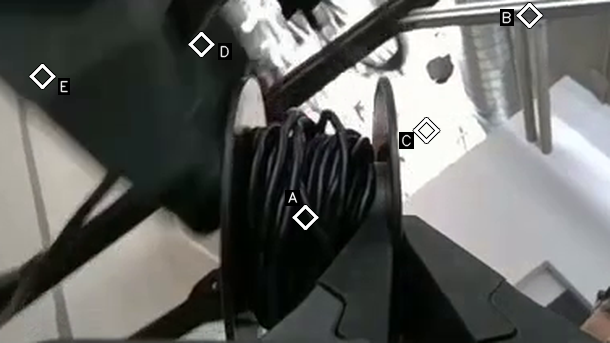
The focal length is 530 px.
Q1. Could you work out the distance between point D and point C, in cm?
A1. 406.5

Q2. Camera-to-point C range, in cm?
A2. 407.4

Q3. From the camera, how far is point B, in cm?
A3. 58.0

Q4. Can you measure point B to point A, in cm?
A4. 56.7

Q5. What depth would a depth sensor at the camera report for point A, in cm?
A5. 11.3

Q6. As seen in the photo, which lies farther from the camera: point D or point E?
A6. point D

